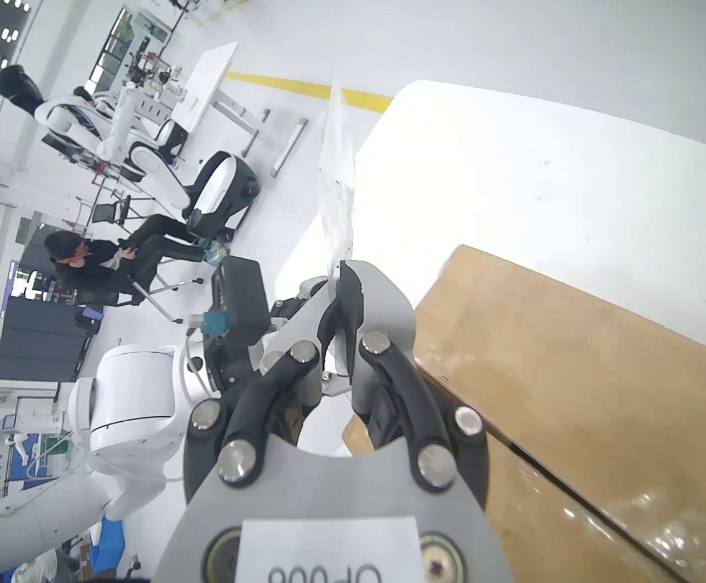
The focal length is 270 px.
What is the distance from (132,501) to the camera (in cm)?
37.2

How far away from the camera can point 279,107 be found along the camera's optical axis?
2189 mm

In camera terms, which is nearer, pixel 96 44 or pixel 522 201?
pixel 522 201

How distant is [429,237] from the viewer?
17.54 inches

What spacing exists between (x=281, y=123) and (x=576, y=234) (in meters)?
2.307

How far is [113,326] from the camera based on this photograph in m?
3.754

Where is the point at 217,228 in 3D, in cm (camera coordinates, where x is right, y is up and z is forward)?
(-97.0, 43.3, 205.7)

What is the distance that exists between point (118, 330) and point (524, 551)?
464.6 centimetres

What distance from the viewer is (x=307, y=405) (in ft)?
0.287

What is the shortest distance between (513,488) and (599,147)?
411 millimetres

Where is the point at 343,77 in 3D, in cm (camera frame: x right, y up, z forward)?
(1.8, 139.0, 171.0)

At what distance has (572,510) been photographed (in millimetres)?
151

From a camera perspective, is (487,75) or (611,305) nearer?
(611,305)

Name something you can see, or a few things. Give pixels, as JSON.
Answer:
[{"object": "clear tape strip", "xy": [338, 182]}]

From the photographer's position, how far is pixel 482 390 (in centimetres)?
20.2

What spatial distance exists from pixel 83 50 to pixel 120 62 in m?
0.706

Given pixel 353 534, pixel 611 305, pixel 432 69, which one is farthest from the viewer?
pixel 432 69

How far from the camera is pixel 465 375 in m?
0.213
